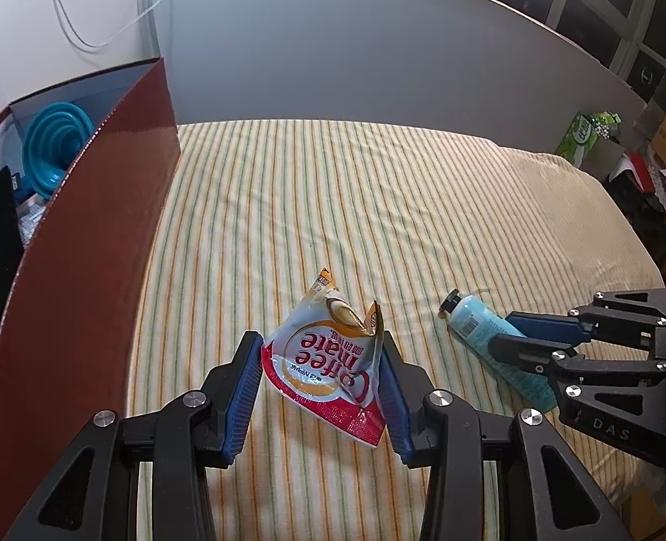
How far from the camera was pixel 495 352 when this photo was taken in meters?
0.164

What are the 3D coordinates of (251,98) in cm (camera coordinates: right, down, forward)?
(-17.4, -37.4, 59.4)

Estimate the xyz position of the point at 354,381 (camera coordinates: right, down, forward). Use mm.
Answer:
(8, 42, 113)

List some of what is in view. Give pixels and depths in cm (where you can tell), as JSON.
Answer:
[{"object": "green pack", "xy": [583, 133]}, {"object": "grey panel", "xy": [375, 49], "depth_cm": 52.7}, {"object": "teal funnel", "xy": [53, 150]}, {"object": "dark red box", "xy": [85, 277], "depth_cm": 11.1}, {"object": "striped cloth", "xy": [375, 205], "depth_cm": 24.7}, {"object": "tube", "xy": [481, 328], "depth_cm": 17.2}]

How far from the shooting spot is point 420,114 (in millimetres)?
667

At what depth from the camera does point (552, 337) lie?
0.152m

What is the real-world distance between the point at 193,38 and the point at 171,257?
54.3cm

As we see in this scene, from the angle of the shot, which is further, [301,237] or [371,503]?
[301,237]

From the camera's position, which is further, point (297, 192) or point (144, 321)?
point (297, 192)

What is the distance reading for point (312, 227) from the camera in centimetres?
22.6

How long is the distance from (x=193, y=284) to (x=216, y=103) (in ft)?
1.887

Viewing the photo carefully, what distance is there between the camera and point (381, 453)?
0.481 feet

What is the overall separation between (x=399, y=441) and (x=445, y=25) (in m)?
0.721

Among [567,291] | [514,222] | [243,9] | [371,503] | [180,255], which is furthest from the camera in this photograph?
[243,9]

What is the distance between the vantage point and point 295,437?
0.482ft

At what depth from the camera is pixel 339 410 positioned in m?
0.111

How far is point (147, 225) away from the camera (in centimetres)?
19.1

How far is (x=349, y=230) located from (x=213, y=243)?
0.098m
